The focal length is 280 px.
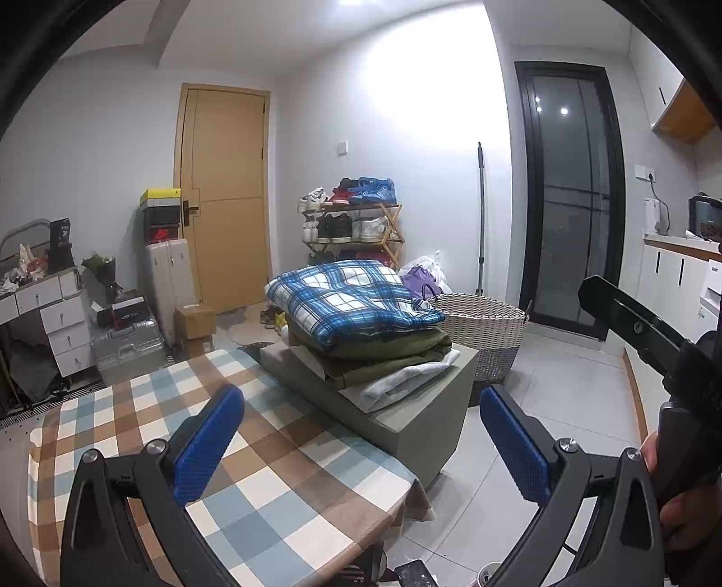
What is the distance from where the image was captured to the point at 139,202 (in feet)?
4.393

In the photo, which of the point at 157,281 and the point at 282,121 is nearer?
the point at 157,281

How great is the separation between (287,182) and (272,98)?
90.1cm

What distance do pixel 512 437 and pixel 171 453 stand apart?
0.112m

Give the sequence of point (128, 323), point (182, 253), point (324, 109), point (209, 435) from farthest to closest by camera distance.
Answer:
point (324, 109) → point (182, 253) → point (128, 323) → point (209, 435)

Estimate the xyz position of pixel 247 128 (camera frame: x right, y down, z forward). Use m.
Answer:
(-1.010, -1.564, 1.871)

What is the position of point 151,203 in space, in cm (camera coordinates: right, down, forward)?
(-126.0, -63.1, 119.8)

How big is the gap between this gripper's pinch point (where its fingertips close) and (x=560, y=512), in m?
0.102

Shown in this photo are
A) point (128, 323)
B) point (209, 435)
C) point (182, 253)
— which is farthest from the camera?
point (182, 253)

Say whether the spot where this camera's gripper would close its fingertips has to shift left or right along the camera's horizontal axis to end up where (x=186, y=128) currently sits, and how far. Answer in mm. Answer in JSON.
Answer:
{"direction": "left", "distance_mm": 1357}

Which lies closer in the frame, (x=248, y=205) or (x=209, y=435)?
(x=209, y=435)

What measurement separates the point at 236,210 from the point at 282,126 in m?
0.940

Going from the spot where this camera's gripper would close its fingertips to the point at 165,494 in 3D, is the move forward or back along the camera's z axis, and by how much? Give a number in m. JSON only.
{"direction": "back", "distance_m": 0.084}

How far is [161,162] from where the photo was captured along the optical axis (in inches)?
54.83

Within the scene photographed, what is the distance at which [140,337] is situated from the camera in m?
1.061

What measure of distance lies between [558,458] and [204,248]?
89.58 inches

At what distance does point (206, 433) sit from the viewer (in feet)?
0.250

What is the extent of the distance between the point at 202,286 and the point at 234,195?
0.777 metres

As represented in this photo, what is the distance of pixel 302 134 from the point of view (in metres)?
2.028

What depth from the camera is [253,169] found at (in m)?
2.033

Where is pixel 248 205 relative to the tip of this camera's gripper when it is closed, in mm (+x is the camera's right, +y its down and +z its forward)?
(-980, -919, 1956)

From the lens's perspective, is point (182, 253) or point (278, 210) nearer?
point (182, 253)

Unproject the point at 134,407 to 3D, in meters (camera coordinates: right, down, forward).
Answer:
(-0.462, 0.194, 0.391)

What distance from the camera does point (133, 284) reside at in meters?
1.421

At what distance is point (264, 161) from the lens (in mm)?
2098

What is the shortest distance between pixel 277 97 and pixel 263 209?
1168mm

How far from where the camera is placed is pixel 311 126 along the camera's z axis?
6.432ft
